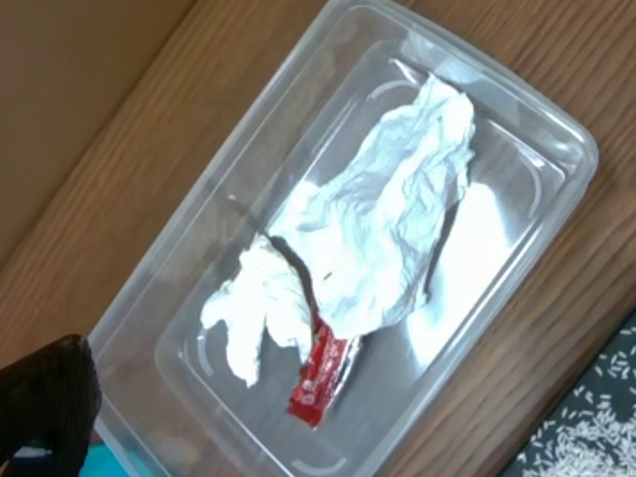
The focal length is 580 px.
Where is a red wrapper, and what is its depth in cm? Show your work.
Location: (324, 376)
Edges: (303, 421), (335, 340)
Size in pixels = sqrt((335 - 303)^2 + (421 - 340)^2) = 87 px
Physical size ≈ 5.7 cm
Depth = focal length * physical size / size in pixels = 580 * 5.7 / 87 = 38.0 cm
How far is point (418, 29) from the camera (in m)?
0.350
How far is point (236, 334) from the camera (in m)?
0.428
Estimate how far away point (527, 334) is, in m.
0.387
